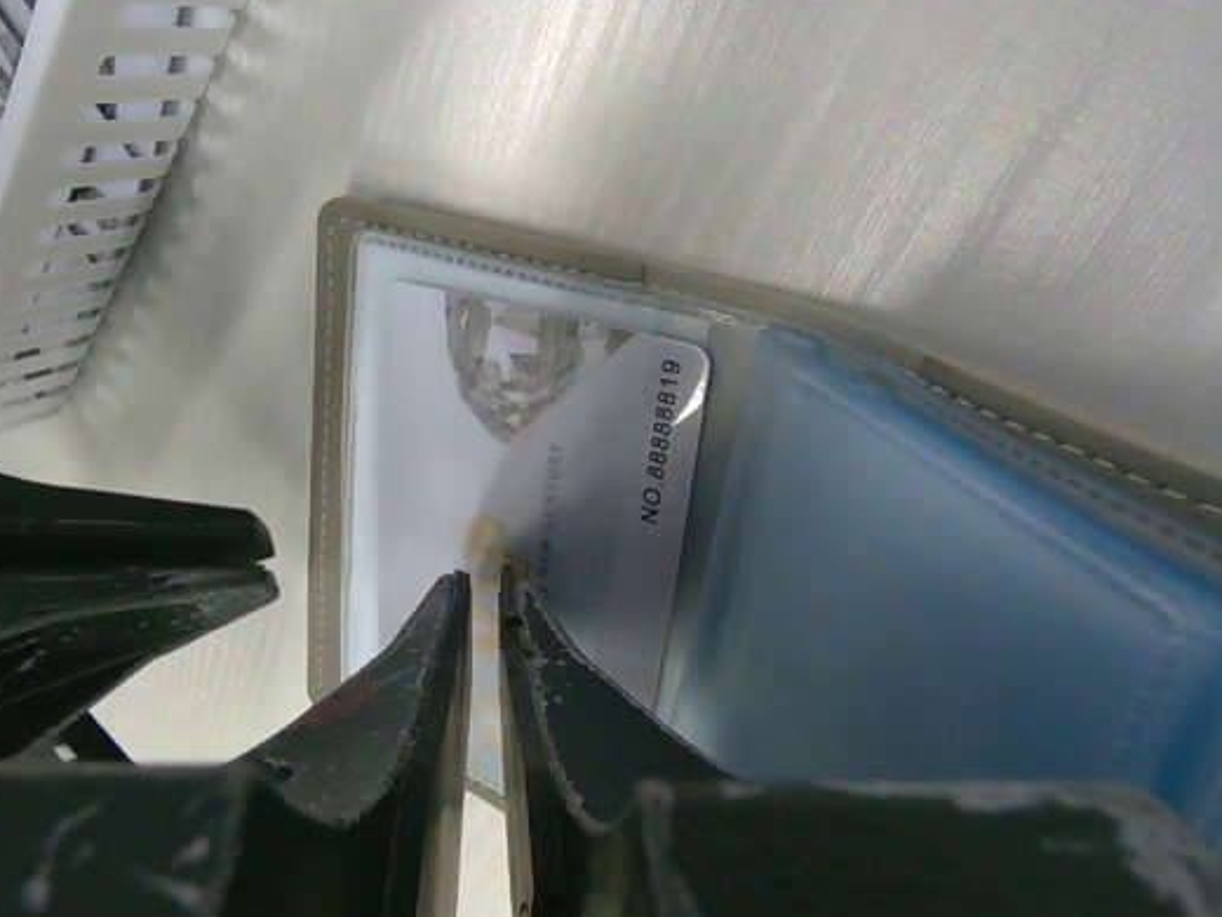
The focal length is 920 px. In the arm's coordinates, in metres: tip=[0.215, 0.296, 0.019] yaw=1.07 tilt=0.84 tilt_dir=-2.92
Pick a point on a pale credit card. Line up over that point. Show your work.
Pale credit card: at (527, 436)
Where the gripper would land: (512, 580)
Gap right in the picture: about 0.005 m
Gap up in the picture: about 0.027 m
Picture right, in the arm's axes = (cos(yaw), sin(yaw)) = (cos(1.07), sin(1.07)) = (0.480, 0.877)
Picture up, in the arm's axes = (-sin(yaw), cos(yaw)) = (-0.877, 0.480)
Move = gap right * picture right + gap up * picture up = 0.005 * (0.480, 0.877) + 0.027 * (-0.877, 0.480) = (-0.021, 0.017) m
Target = tip + move = (0.215, 0.296) + (-0.021, 0.017) = (0.194, 0.313) m
Distance to move = sqrt((-0.021)^2 + 0.017^2) = 0.027 m
Already lined up (within 0.02 m)? 0.027 >= 0.02, so no
